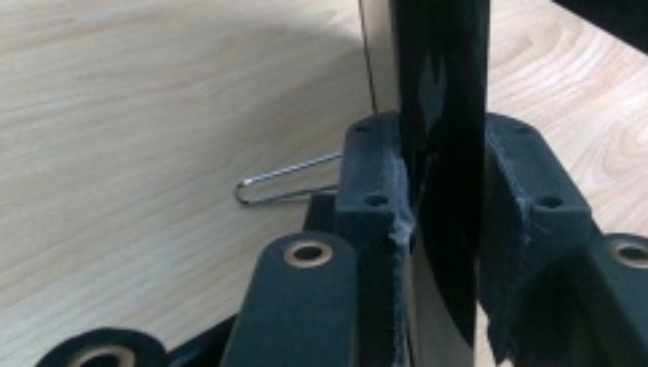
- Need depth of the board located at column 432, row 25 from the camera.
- approx. 7.2 centimetres
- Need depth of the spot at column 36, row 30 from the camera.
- approx. 34.9 centimetres
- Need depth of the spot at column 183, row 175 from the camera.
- approx. 28.6 centimetres
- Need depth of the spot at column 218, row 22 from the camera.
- approx. 39.1 centimetres
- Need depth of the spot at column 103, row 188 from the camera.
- approx. 27.2 centimetres
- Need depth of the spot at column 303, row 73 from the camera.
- approx. 36.6 centimetres
